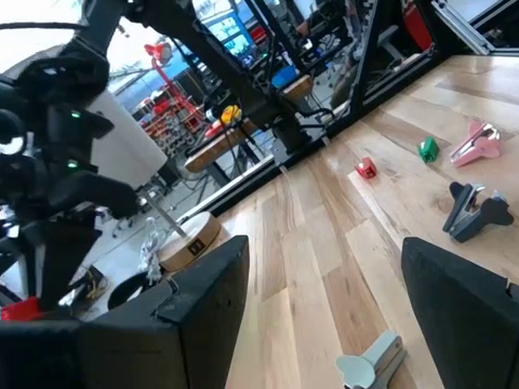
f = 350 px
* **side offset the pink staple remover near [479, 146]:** right: 7.4in
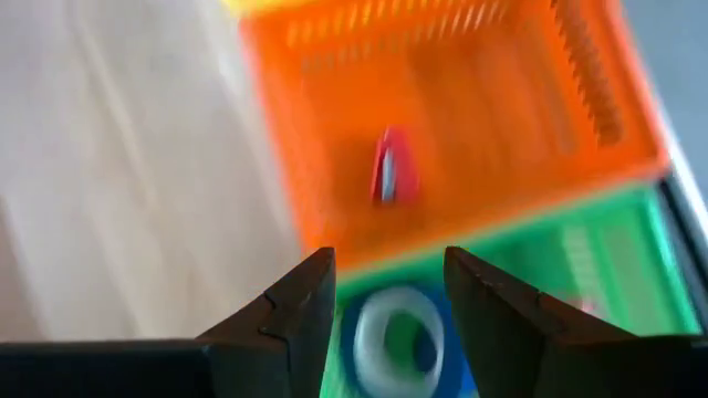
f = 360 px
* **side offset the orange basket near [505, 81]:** right: 2.7in
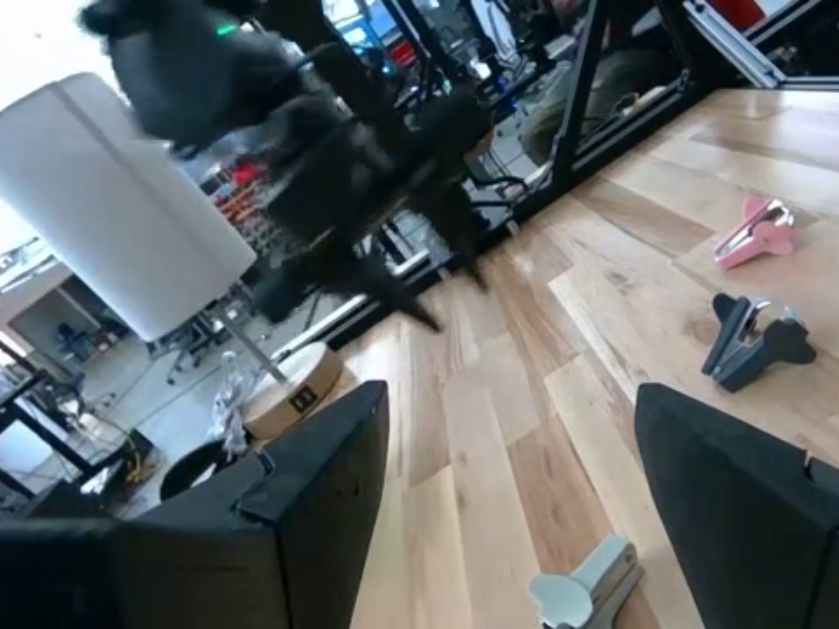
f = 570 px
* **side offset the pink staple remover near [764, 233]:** right: 7.4in
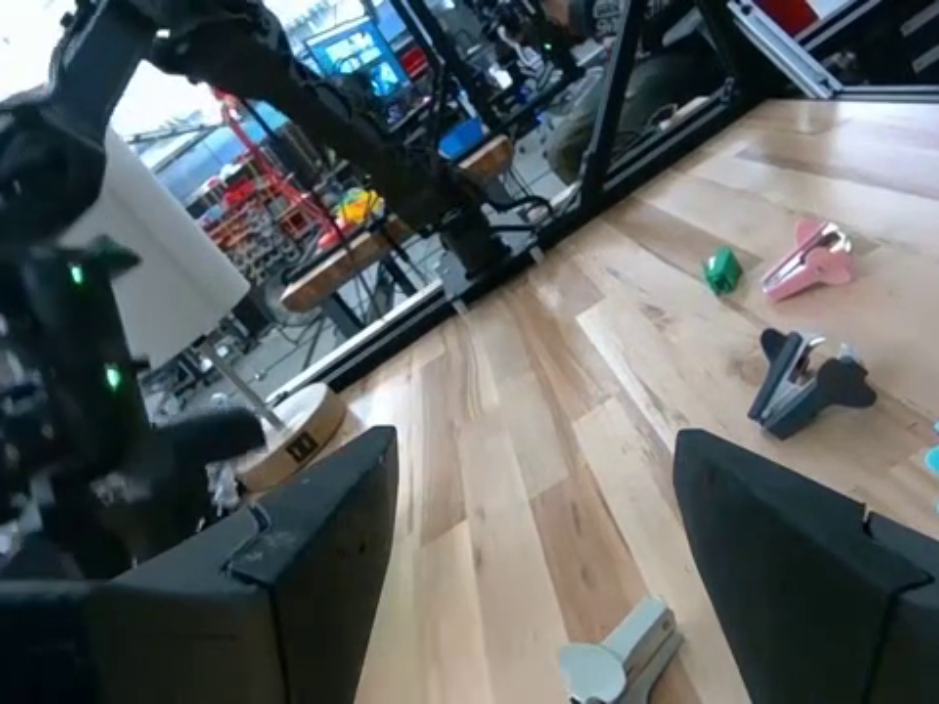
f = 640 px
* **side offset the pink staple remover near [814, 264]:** right: 7.4in
